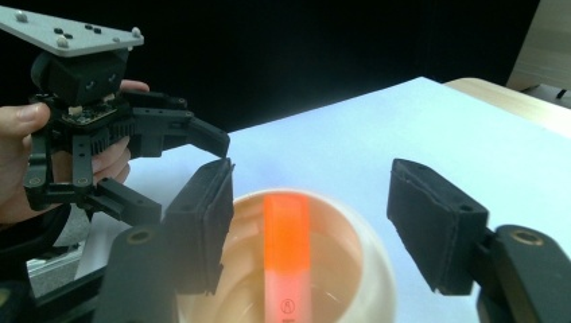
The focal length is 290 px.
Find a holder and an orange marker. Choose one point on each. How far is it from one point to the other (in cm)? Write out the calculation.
Holder: pixel (364, 268), depth ≈ 11.1 cm
Orange marker: pixel (286, 259), depth ≈ 14.5 cm
Gap across the image ≈ 3.1 cm
Depth gap = 14.5 - 11.1 = 3.4 cm
Total distance = √(gap across the image² + depth gap²) = √(3.1² + 3.4²) = 4.6 cm
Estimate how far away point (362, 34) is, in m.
0.83
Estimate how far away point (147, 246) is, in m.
0.07
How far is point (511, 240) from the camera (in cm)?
6.4
